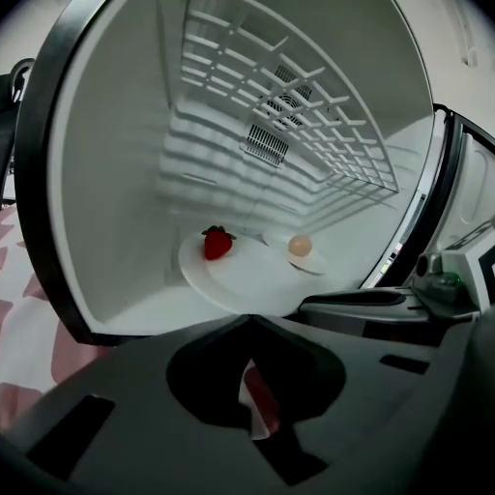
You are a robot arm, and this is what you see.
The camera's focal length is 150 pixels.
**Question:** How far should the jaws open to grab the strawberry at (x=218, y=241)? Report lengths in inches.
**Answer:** 1.2 in

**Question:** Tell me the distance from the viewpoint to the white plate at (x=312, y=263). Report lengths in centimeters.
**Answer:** 26.6 cm

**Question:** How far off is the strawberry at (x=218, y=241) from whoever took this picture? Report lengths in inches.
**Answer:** 6.2 in

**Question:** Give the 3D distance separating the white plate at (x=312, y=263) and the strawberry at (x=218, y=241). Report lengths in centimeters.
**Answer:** 19.2 cm

